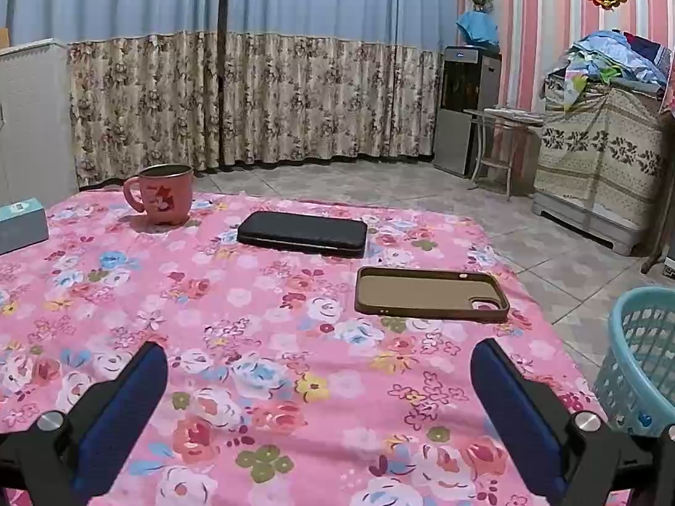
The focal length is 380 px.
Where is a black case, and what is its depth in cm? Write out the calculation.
Location: (265, 229)
Endpoints: (240, 226), (365, 240)
Span in the image = sqrt((365 - 240)^2 + (240 - 226)^2) = 126 px
Real span ≈ 15.4 cm
Distance = focal length * real span / span in the image = 380 * 15.4 / 126 = 46.4 cm
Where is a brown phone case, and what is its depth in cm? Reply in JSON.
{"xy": [385, 290], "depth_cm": 36.2}
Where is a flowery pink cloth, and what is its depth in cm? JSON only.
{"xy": [320, 468], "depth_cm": 18.1}
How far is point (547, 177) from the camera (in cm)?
194.3
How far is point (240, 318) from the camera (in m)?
0.315
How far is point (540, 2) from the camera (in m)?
2.054
